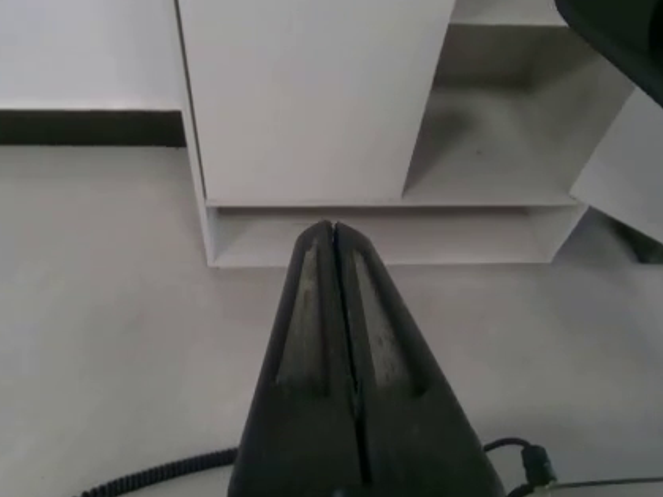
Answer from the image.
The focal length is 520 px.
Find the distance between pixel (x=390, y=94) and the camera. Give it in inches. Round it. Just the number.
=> 16
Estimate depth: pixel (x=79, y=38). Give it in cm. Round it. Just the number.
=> 52
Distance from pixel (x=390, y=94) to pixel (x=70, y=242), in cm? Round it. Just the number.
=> 36
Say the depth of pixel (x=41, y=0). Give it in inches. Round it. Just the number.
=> 19
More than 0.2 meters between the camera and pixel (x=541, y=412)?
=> yes
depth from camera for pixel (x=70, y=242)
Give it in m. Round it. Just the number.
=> 0.52
